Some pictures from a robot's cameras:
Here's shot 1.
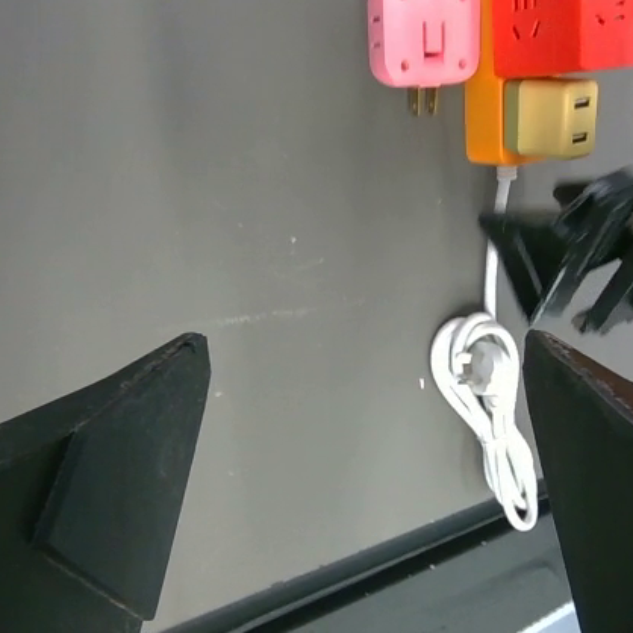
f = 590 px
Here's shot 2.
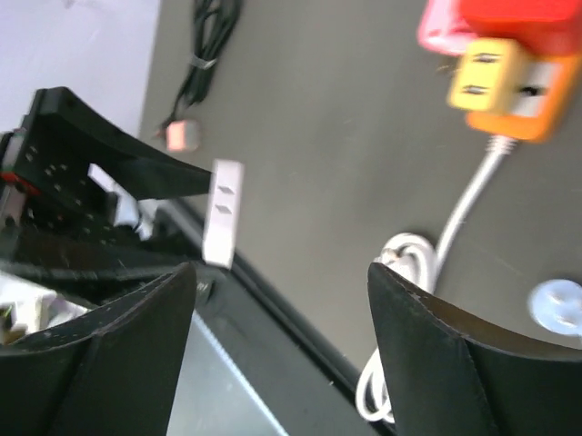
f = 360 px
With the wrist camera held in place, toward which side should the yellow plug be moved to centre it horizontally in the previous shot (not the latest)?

Left.

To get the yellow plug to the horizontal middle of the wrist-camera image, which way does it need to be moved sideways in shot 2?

Left.

